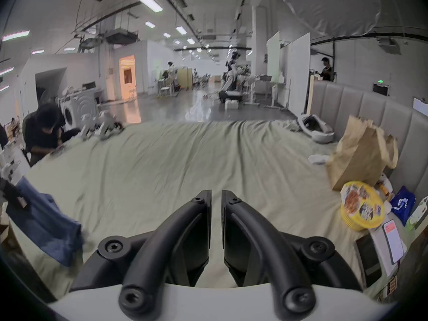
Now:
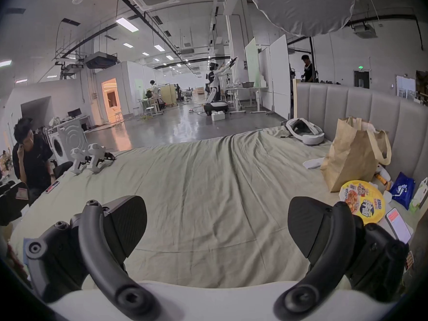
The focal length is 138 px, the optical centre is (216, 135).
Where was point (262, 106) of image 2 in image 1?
[276, 102]
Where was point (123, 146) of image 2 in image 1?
[133, 121]
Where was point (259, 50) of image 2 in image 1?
[282, 45]
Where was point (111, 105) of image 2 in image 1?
[126, 81]
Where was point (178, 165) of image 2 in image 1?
[185, 140]
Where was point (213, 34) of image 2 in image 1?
[237, 24]
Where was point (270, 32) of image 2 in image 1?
[295, 30]
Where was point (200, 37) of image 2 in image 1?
[224, 25]
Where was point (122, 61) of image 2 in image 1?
[143, 40]
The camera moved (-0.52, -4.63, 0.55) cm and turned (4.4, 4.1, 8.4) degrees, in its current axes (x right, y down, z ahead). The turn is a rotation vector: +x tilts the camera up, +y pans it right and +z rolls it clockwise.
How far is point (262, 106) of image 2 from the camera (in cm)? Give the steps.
Same point in image 1: (276, 102)
Lens distortion: too large to triangulate
Estimated depth ≈ 424.3 cm
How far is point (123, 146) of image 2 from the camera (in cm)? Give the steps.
Same point in image 1: (133, 121)
Lens distortion: too large to triangulate
Estimated depth ≈ 267.2 cm
